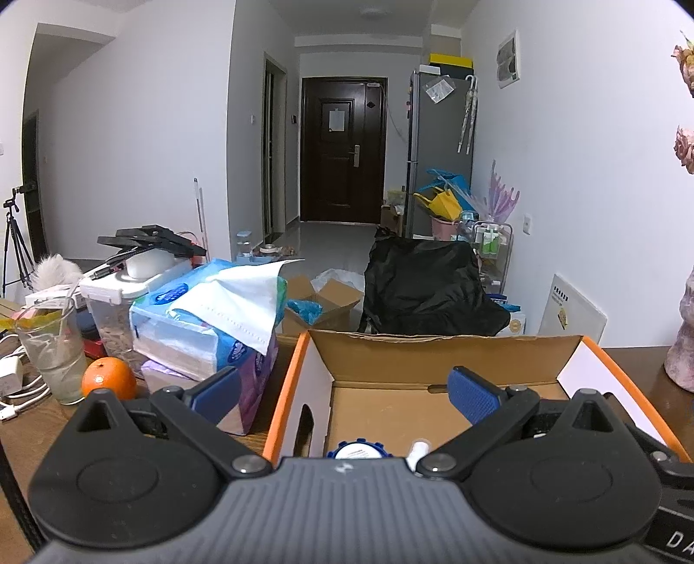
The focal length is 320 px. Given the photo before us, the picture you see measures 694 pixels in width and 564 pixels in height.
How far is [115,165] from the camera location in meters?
2.242

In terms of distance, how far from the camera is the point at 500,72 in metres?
1.609

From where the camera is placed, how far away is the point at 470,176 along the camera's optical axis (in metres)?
2.539

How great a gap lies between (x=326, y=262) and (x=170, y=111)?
194.5cm

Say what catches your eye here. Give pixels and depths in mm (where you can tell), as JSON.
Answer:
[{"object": "clear tub", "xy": [117, 312]}, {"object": "blue-rimmed white cap", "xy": [358, 451], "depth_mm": 230}, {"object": "glass", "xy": [54, 351]}]

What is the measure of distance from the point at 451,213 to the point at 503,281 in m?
0.706

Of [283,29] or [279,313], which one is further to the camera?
[283,29]

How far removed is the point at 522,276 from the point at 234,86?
244.9 centimetres

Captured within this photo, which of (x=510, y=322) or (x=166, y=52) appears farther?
(x=166, y=52)

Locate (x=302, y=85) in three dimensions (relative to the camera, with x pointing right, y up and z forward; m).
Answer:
(-0.584, 2.793, 3.782)

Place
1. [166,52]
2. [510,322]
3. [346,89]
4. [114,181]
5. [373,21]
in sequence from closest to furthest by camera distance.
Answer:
[510,322] → [166,52] → [114,181] → [373,21] → [346,89]

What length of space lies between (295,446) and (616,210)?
1150 mm

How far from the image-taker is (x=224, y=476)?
0.057 metres

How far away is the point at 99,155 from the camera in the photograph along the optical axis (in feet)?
7.234

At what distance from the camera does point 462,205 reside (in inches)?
86.46

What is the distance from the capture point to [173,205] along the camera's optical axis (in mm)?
2362

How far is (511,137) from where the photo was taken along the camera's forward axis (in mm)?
1637

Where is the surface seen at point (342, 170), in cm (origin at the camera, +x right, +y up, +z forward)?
(-4.5, 162.2, 423.3)
